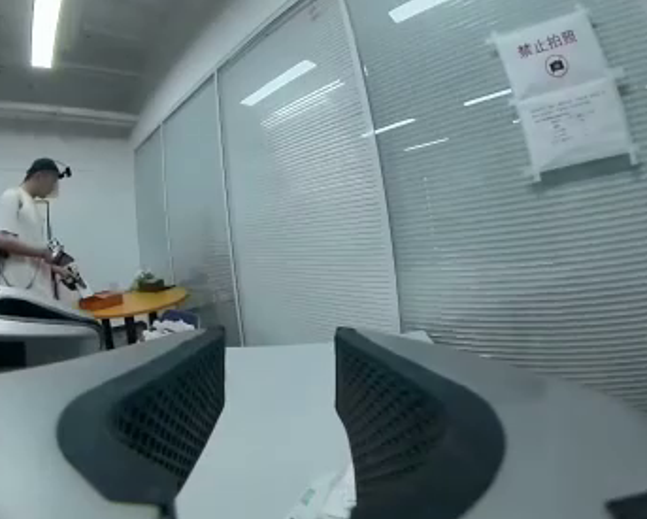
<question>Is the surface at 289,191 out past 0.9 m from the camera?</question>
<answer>yes</answer>
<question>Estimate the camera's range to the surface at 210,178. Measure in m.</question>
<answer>1.98 m</answer>
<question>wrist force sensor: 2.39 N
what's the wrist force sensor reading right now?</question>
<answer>the wrist force sensor reads 2.39 N.</answer>
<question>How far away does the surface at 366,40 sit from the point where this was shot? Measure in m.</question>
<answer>1.02 m</answer>
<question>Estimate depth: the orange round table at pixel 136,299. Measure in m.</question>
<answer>2.11 m</answer>
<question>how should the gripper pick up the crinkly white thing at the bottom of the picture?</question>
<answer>pinch it gently, without crushing it</answer>
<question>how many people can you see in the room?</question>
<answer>just one</answer>
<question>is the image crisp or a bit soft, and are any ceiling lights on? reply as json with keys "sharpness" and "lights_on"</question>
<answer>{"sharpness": "a bit soft", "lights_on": true}</answer>
